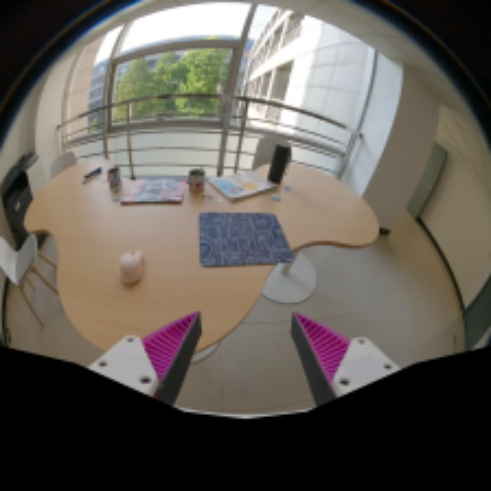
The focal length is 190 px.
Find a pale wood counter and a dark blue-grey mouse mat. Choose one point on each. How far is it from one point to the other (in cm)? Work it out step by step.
Pale wood counter: pixel (132, 307), depth: about 40.8 cm
Dark blue-grey mouse mat: pixel (242, 237), depth: about 64.7 cm
Offset across the image: about 33.3 cm
Depth offset = 64.7 - 40.8 = 23.9 cm
Total distance = sqrt(offset across the image^2 + depth offset^2) = sqrt(33.3^2 + 23.9^2) = 41.0 cm
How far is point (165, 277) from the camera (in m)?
0.494
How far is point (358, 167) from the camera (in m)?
1.854
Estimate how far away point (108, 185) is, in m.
0.767
